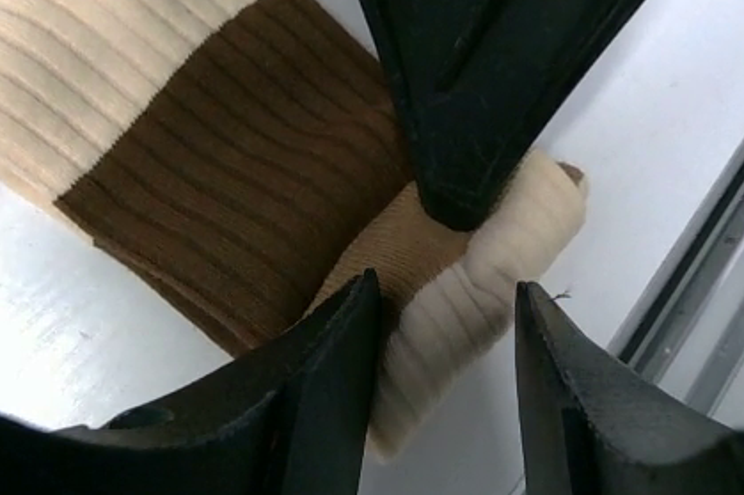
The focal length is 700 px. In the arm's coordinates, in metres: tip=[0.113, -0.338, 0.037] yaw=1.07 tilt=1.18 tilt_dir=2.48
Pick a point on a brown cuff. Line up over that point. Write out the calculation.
Brown cuff: pixel (265, 155)
Spot straight below the gripper: (433, 300)
Offset right in the image ≈ -0.039 m
Offset up in the image ≈ 0.034 m
Image right, in the arm's axes = (cos(yaw), sin(yaw)) = (cos(1.07), sin(1.07)) = (0.480, 0.877)
Image up, in the arm's axes = (-sin(yaw), cos(yaw)) = (-0.877, 0.480)
Move = offset right * image right + offset up * image up = -0.039 * (0.480, 0.877) + 0.034 * (-0.877, 0.480) = (-0.049, -0.018) m
New position = tip + move = (0.113, -0.338) + (-0.049, -0.018) = (0.064, -0.356) m
Length of the move = sqrt((-0.049)^2 + (-0.018)^2) = 0.052 m
Lined up before the move (within 0.02 m)? 0.052 >= 0.02, so no
